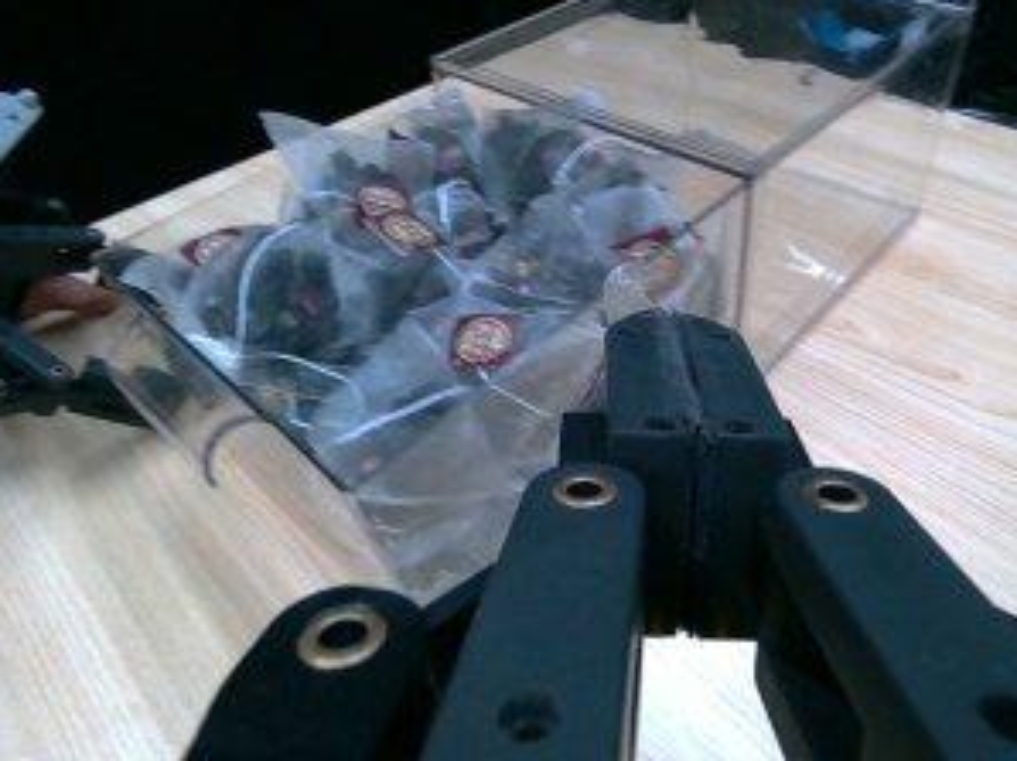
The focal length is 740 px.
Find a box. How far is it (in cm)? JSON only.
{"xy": [755, 73], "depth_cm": 43.2}
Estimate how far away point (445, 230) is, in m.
0.249
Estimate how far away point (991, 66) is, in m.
1.804
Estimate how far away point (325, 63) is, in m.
1.112
